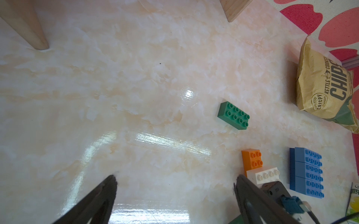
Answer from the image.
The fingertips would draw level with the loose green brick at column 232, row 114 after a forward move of 16.0 centimetres.
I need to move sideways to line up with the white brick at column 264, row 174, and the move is 16.6 centimetres right.
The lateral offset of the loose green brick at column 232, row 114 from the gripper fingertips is 11.3 centimetres right.
